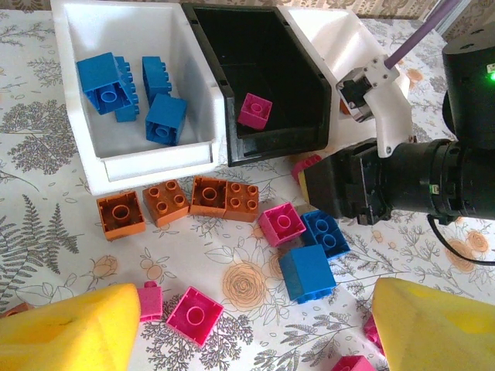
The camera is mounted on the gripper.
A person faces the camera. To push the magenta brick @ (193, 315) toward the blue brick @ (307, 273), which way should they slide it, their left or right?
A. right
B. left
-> B.
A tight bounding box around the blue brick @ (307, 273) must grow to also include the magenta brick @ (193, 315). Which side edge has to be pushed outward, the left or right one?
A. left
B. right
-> A.
